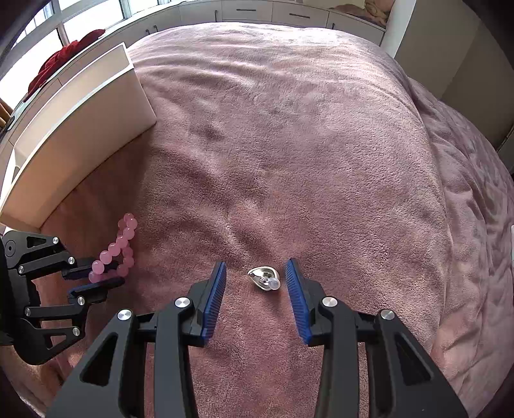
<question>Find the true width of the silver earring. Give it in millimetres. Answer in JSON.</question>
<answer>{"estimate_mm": 23}</answer>
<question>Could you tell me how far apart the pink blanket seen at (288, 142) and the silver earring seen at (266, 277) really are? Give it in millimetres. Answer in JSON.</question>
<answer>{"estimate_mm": 136}</answer>
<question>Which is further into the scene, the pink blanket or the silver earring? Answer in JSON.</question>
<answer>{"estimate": "pink blanket"}</answer>
